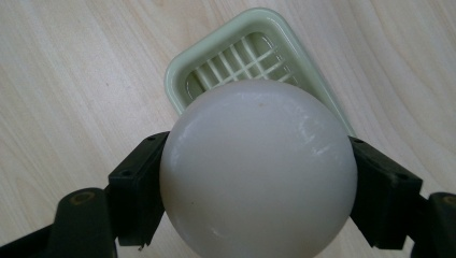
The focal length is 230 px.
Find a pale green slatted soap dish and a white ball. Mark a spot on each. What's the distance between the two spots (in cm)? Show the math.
Pale green slatted soap dish: pixel (252, 49), depth ≈ 15.2 cm
White ball: pixel (258, 169), depth ≈ 7.1 cm
Offset in the image plane ≈ 6.4 cm
Depth offset = 15.2 - 7.1 = 8.1 cm
Total distance = √(offset in the image plane² + depth offset²) = √(6.4² + 8.1²) = 10.3 cm
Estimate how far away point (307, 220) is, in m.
0.072
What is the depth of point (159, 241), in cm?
18.6
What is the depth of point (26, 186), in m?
0.187
